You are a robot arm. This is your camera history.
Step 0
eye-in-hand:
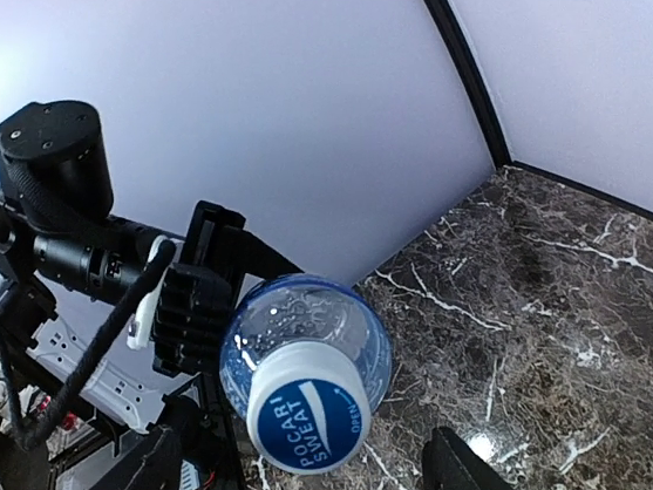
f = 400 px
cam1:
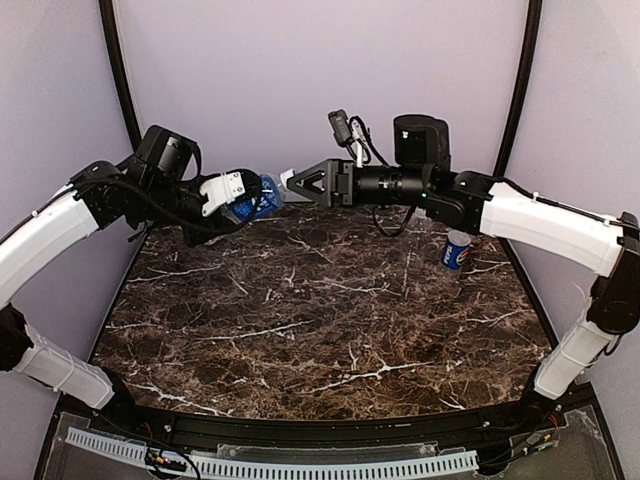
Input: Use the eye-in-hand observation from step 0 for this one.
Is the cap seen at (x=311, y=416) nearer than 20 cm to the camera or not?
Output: Yes.
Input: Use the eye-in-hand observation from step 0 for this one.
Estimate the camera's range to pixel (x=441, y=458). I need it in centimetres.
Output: 8.4
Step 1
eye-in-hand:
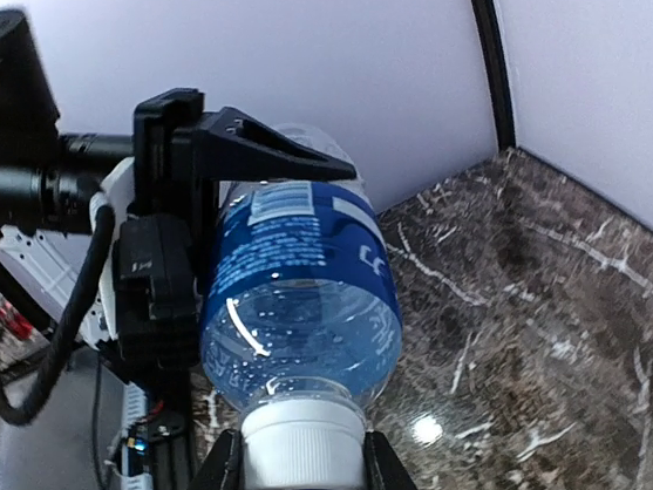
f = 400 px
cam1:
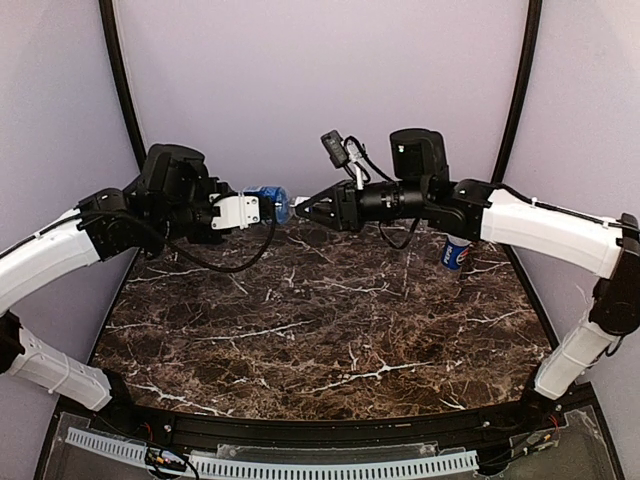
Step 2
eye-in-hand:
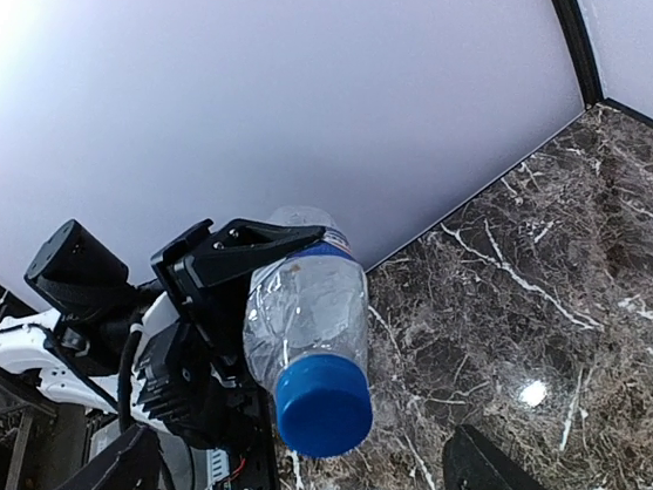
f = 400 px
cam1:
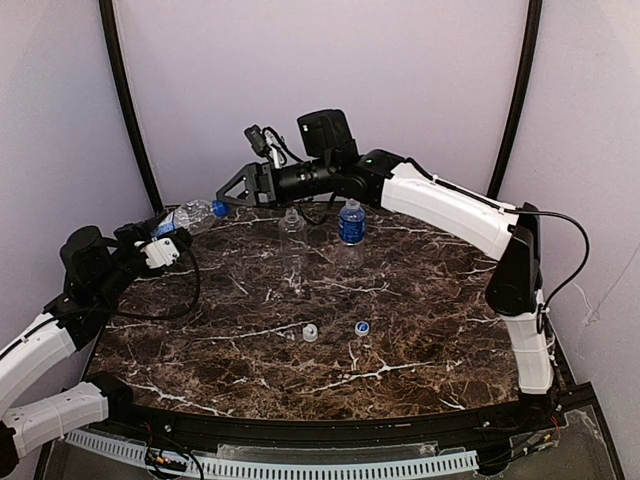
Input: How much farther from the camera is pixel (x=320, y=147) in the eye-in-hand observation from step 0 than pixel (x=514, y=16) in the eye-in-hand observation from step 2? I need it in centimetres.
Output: 18.1
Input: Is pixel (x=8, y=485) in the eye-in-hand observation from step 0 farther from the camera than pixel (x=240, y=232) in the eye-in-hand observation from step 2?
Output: Yes.
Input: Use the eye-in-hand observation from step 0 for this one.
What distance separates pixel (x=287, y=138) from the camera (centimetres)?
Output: 63.4
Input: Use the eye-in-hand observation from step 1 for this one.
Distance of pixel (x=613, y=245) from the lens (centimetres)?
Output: 47.4
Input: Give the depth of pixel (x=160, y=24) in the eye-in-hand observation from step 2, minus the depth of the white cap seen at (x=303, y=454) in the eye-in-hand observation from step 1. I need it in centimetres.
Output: 31.7
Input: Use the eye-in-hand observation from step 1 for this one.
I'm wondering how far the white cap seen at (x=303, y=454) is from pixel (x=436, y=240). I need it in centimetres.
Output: 57.0
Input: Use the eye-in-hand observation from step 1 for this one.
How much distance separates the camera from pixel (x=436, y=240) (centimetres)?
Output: 61.6
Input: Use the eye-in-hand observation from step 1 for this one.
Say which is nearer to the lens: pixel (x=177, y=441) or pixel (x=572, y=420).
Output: pixel (x=572, y=420)
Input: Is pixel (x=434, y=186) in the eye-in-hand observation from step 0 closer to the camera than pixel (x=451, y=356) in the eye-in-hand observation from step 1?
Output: No.
